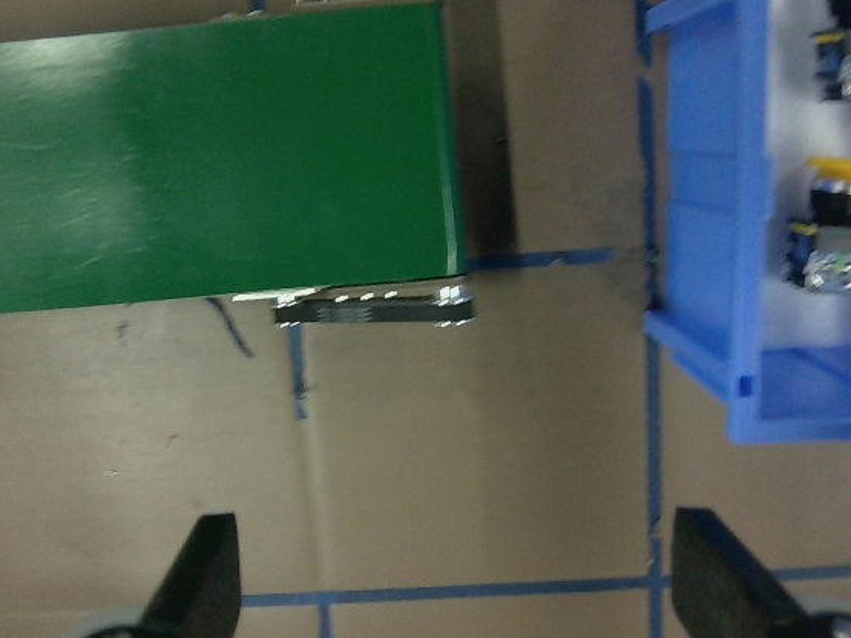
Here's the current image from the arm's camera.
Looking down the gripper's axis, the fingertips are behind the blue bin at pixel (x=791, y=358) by 28.0 centimeters.
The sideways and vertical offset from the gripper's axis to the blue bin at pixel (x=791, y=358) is 23.0 centimeters right and 2.8 centimeters down.
